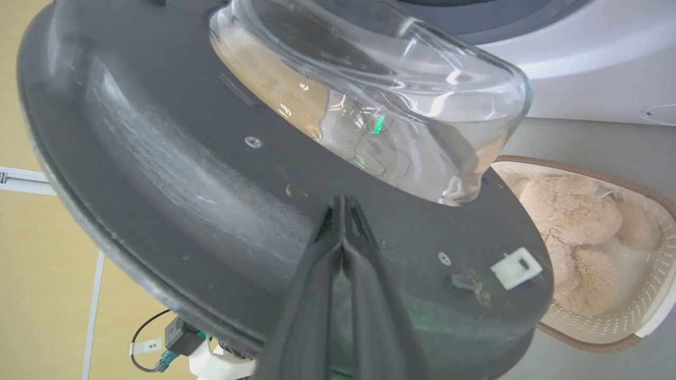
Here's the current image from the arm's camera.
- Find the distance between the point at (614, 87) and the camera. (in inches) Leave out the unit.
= 12.7
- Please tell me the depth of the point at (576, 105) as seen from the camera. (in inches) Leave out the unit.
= 16.1
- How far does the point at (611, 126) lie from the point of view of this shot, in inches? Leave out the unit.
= 17.1
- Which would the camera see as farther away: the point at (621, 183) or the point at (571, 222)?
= point at (571, 222)
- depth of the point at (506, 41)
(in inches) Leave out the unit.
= 12.5
